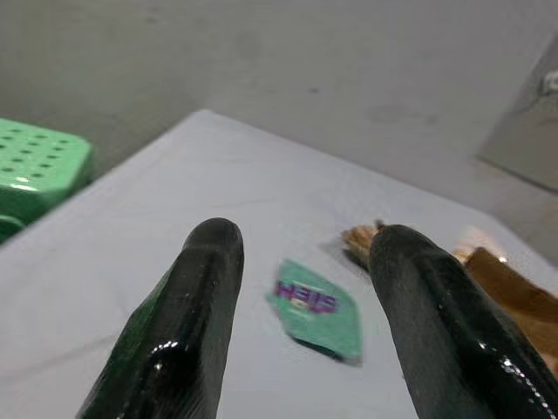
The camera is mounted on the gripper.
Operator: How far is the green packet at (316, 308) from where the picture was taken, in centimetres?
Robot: 27.3cm.
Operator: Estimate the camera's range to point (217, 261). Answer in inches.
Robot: 2.9in.
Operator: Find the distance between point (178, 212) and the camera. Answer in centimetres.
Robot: 34.0cm.
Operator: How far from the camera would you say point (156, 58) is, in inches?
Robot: 32.5in.
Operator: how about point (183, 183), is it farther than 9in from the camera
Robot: Yes.
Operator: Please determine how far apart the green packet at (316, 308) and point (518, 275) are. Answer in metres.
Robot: 0.209m.
